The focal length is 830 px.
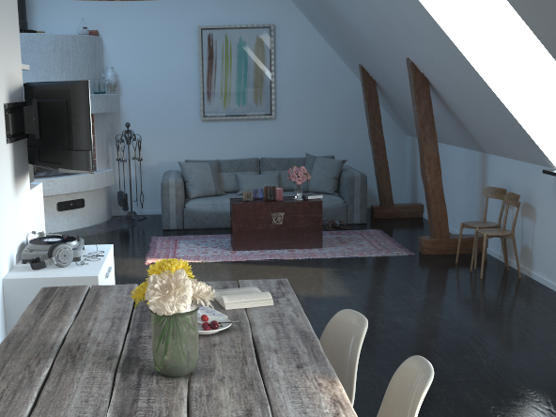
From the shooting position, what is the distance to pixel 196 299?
251cm

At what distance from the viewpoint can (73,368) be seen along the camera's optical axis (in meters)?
2.62

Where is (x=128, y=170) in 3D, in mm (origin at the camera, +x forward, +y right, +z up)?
(10881, -1972, 503)

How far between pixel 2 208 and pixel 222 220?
4747 mm

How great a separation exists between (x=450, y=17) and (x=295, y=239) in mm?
2926

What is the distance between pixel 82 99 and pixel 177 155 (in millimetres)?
5387

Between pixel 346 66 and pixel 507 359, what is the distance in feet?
21.3

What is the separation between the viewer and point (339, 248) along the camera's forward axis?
8.55 m

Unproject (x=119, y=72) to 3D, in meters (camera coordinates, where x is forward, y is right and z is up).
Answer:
(10.69, -2.04, 1.75)

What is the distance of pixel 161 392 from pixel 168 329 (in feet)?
0.63

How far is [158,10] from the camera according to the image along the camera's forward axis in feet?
34.9

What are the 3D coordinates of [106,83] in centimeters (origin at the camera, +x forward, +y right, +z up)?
(1037, -214, 157)

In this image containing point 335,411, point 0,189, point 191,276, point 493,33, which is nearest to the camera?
point 335,411

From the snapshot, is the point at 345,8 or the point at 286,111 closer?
the point at 345,8

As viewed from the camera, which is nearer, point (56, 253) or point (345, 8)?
point (56, 253)

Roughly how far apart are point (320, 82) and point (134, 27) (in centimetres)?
249

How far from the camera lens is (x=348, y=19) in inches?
348

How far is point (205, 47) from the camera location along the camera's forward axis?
10.7 metres

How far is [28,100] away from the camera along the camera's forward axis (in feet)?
20.0

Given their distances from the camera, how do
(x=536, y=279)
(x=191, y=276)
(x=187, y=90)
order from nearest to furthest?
1. (x=191, y=276)
2. (x=536, y=279)
3. (x=187, y=90)

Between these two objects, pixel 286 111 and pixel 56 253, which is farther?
pixel 286 111

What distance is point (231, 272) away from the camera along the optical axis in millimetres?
7497

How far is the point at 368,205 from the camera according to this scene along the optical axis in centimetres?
1129
